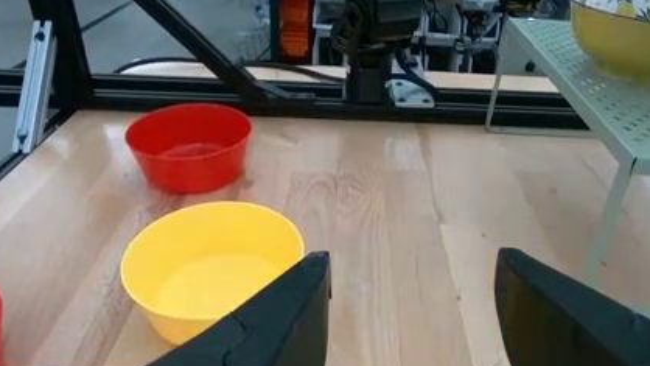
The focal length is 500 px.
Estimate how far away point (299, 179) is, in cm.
50.7
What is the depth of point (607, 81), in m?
0.393
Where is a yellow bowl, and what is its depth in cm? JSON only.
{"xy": [213, 251], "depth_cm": 39.4}
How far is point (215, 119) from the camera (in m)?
0.532
